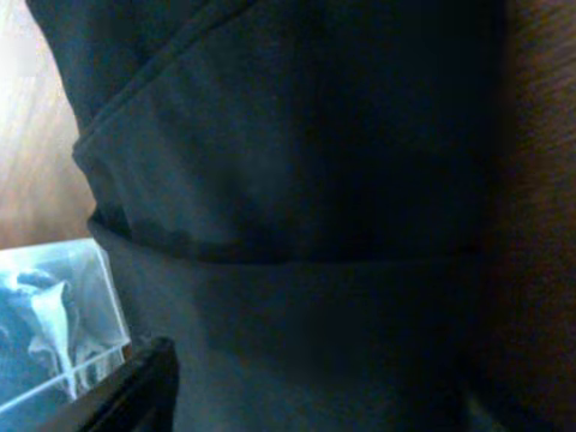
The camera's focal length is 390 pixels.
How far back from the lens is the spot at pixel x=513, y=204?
3.2 inches

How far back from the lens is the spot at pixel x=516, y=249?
3.2 inches

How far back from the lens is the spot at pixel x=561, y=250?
3.0 inches

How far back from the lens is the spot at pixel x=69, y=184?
11.8 inches

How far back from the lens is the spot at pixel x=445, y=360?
3.0 inches

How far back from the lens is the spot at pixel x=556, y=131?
2.9 inches

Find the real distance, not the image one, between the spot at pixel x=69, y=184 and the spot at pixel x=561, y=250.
12.5 inches

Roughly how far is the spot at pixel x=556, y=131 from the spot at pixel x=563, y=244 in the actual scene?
0.9 inches

